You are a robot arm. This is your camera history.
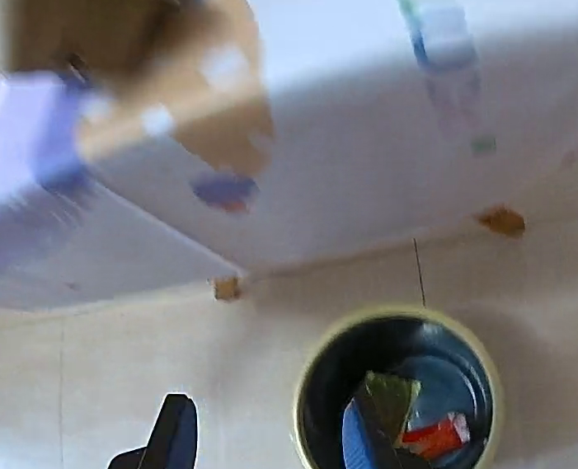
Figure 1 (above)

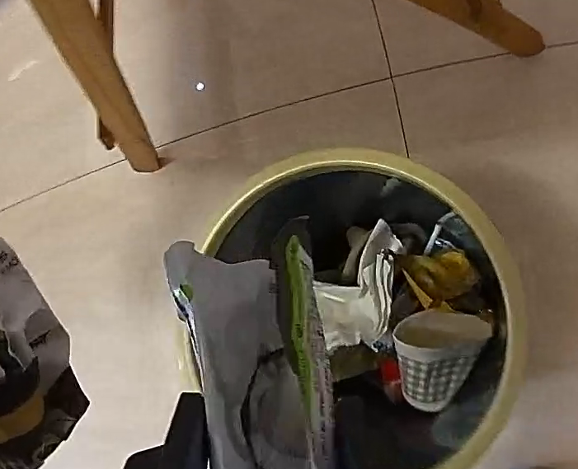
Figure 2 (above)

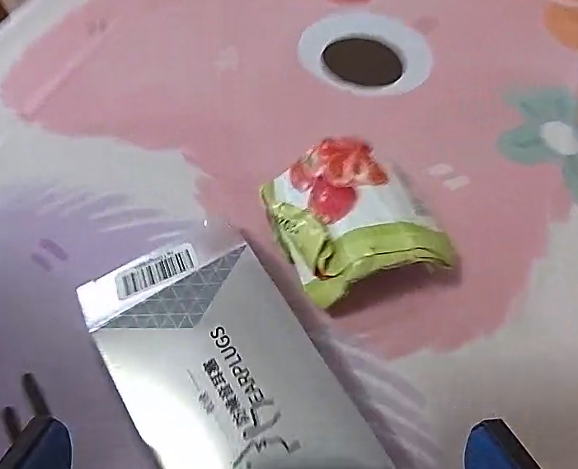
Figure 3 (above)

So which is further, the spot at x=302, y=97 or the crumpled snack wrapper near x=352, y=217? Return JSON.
{"value": "spot at x=302, y=97"}
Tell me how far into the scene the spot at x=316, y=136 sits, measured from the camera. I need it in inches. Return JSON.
{"value_in": 8.1}
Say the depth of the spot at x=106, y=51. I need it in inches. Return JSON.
{"value_in": 9.4}
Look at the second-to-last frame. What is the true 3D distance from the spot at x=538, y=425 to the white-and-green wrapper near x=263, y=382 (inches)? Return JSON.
{"value_in": 20.3}
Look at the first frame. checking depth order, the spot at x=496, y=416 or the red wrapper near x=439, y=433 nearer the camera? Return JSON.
{"value": "spot at x=496, y=416"}
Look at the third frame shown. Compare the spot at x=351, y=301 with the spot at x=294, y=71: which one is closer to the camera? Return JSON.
{"value": "spot at x=351, y=301"}
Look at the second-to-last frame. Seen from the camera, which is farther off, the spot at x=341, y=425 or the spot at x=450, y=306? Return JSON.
{"value": "spot at x=450, y=306"}
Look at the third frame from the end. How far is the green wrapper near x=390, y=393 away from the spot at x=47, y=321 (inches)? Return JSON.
{"value_in": 32.8}
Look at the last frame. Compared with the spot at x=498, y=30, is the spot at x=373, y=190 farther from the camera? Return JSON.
{"value": false}
